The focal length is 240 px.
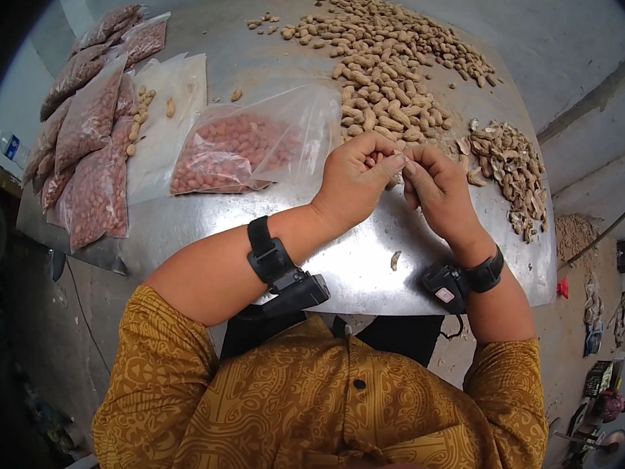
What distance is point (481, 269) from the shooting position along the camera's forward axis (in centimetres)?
21.0

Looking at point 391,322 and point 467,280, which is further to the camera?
point 391,322

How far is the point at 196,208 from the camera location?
0.973 feet

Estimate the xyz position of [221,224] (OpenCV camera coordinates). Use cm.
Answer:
(-11.7, -1.3, 29.3)

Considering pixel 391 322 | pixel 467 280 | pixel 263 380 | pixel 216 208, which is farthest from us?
pixel 391 322

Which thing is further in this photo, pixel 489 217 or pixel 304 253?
pixel 489 217

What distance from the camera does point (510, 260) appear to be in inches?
11.60

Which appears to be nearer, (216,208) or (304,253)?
(304,253)

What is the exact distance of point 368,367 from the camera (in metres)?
0.228

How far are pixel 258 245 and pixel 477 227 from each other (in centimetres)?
22.5

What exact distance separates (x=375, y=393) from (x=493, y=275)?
0.180 metres

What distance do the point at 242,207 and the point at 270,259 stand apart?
11.3cm

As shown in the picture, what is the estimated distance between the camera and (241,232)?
227 millimetres

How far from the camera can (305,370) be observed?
8.02 inches

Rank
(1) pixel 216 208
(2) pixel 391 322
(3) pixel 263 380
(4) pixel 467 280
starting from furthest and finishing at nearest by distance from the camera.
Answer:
1. (2) pixel 391 322
2. (1) pixel 216 208
3. (4) pixel 467 280
4. (3) pixel 263 380

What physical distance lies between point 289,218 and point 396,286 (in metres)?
0.161

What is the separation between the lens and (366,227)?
0.297 metres

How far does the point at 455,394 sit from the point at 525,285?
0.254 meters

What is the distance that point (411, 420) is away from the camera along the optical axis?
0.156m

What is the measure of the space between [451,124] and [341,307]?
13.45 inches

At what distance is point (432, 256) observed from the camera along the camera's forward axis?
0.289 metres

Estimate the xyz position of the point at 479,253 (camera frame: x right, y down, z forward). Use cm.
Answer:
(17.5, 2.1, 20.7)

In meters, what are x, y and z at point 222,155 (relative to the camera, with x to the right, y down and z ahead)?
(-0.117, -0.100, 0.279)
